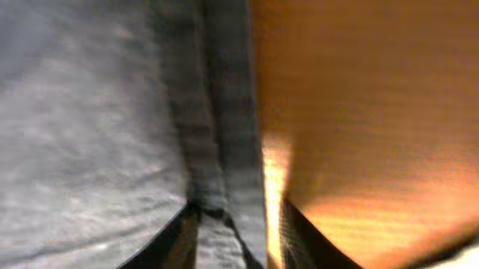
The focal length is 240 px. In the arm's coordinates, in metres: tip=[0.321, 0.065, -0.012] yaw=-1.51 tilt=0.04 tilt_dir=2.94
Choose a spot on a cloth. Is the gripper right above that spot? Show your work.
Cloth: at (218, 172)
Spot straight below the gripper: (236, 219)
Offset right in the image ≈ -0.007 m
Offset up in the image ≈ 0.023 m
Image right, in the arm's axes = (cos(yaw), sin(yaw)) = (cos(-1.51), sin(-1.51)) = (0.061, -0.998)
Image up, in the arm's axes = (-sin(yaw), cos(yaw)) = (0.998, 0.061)
Move = offset right × image right + offset up × image up = -0.007 × (0.061, -0.998) + 0.023 × (0.998, 0.061) = (0.023, 0.008) m
New position = tip + move = (0.321, 0.065) + (0.023, 0.008) = (0.344, 0.073) m
Distance to move = √(0.023² + 0.008²) = 0.024 m
Lined up (within 0.02 m)? 0.024 ≥ 0.02, so no
